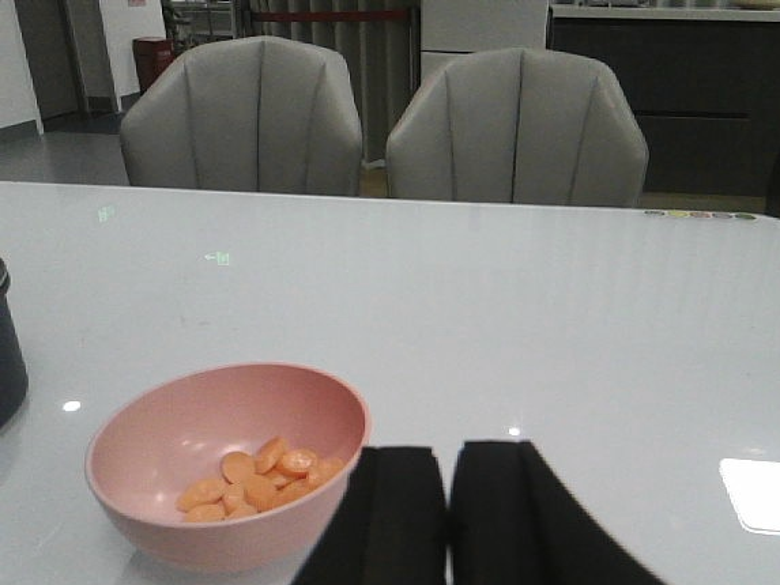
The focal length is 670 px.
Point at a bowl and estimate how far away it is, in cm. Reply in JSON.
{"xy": [168, 438], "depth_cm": 36.9}
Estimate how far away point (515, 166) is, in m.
1.283
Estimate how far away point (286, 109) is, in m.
1.327
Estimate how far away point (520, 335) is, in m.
0.558
